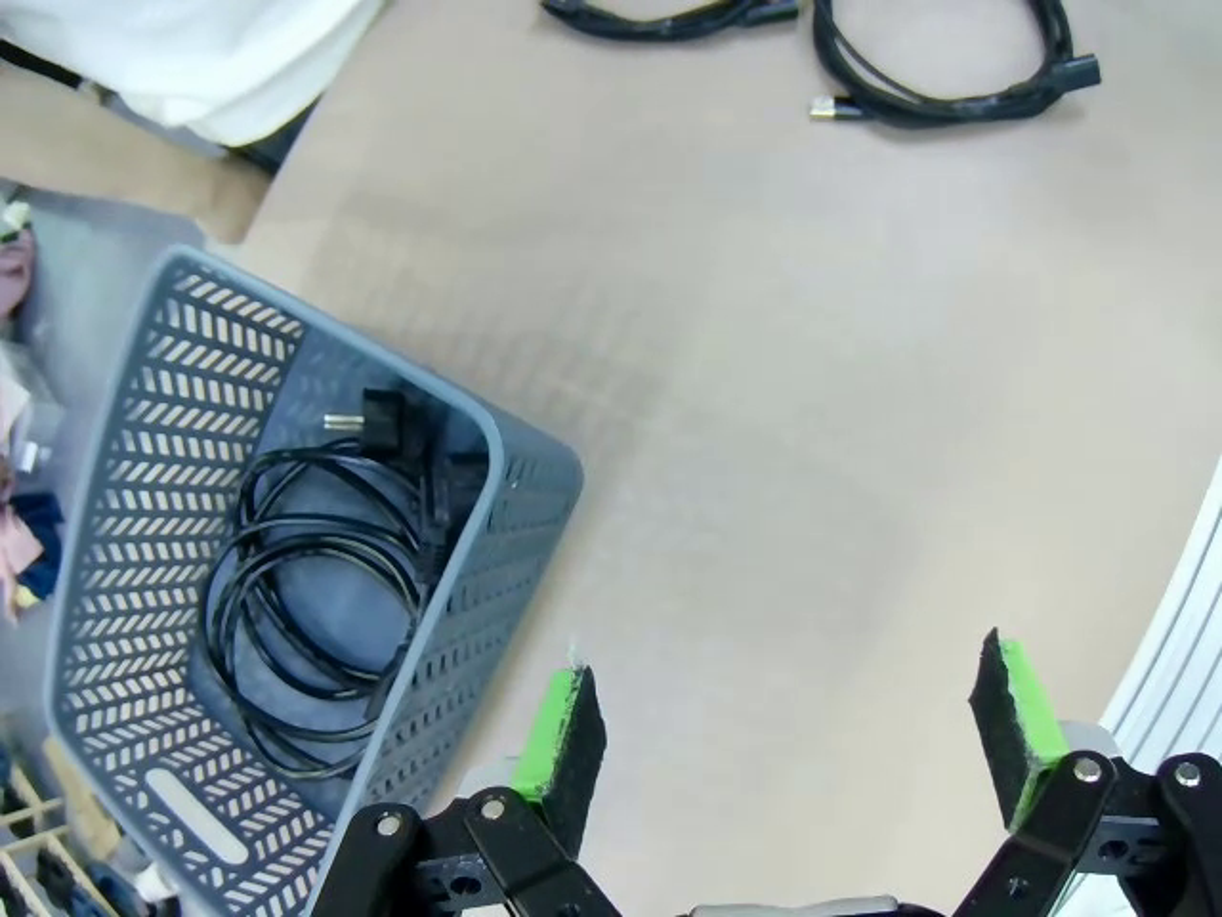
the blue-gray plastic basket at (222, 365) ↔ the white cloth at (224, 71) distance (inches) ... 9.4
